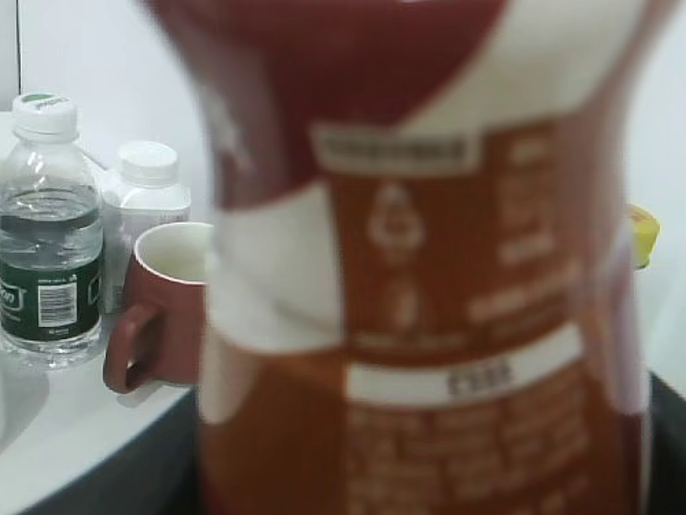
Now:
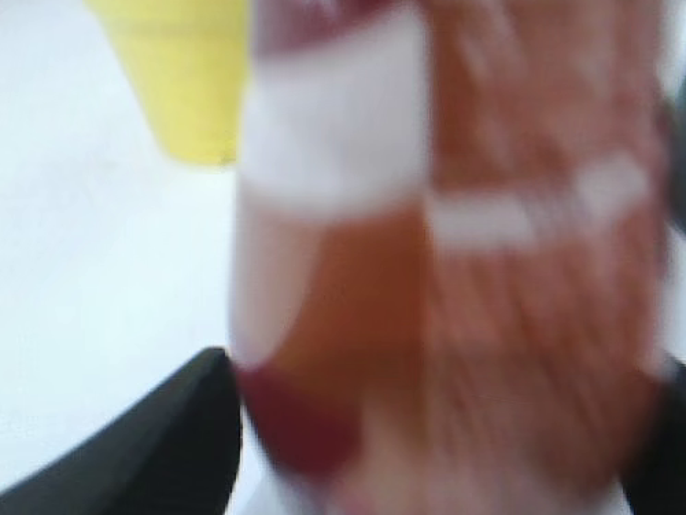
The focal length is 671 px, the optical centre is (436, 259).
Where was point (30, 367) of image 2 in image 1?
out of view
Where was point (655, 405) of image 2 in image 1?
on the gripper
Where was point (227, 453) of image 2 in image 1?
on the gripper
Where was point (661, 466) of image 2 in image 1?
on the gripper
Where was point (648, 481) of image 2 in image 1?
on the gripper
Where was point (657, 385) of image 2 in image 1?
on the gripper
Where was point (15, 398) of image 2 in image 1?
out of view
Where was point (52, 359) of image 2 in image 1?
out of view
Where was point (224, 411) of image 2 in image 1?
on the gripper
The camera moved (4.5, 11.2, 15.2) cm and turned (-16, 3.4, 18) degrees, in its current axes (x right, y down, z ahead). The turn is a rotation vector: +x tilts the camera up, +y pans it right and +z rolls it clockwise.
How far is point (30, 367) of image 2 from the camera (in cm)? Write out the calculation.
Same point in image 1: out of view, so can't triangulate
Depth ≈ 24.1 cm
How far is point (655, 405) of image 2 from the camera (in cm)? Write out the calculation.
Same point in image 1: it moves with the camera, so can't triangulate
Depth ≈ 10.3 cm
